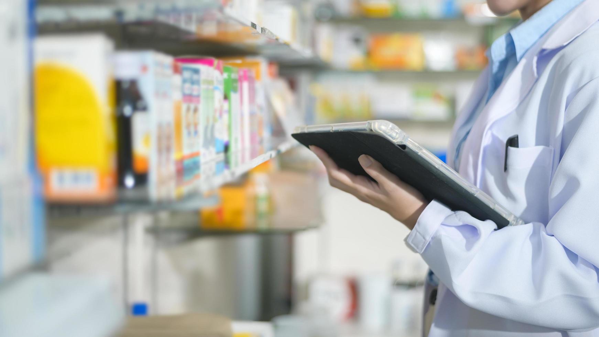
[request] Whats the length of the black tablet computer seen at <403, 165>
[reply] 24.5 cm
[request] If I'm looking through this camera, how far away is the black tablet computer seen at <403, 165>?
[reply] 86.9 cm
